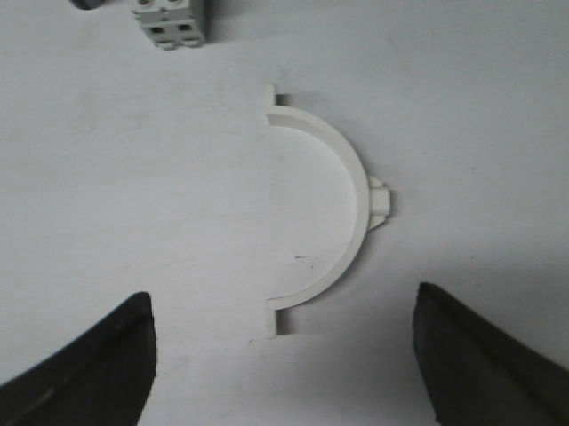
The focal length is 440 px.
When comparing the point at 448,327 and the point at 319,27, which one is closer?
the point at 448,327

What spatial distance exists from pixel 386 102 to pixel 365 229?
9.0cm

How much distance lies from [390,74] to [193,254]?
175 mm

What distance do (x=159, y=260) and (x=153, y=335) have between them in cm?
17.4

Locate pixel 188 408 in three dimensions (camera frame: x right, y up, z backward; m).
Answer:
(-0.054, -0.121, -0.259)

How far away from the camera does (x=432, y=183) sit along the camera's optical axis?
27.6 cm

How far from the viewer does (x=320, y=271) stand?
10.61 inches

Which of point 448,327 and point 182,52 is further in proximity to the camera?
point 182,52

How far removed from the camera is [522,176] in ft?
0.89

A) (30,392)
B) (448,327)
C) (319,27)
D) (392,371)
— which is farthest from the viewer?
(319,27)

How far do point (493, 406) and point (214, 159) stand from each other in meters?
0.24

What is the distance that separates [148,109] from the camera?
30.0cm

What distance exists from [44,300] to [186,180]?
0.12 metres

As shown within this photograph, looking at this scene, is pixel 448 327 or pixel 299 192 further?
pixel 299 192

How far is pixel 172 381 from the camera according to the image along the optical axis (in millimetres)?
263

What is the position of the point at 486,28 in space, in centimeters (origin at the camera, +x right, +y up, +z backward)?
(13.7, 11.6, -29.4)

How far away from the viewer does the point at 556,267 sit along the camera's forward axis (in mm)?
260

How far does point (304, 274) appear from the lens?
270 mm

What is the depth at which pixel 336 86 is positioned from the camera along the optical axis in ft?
0.96

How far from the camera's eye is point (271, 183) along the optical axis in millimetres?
283

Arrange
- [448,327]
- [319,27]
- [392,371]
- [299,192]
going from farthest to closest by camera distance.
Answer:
1. [319,27]
2. [299,192]
3. [392,371]
4. [448,327]

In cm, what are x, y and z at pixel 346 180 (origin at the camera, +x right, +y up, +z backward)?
(4.1, 1.4, -28.0)

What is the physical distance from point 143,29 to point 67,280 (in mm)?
168
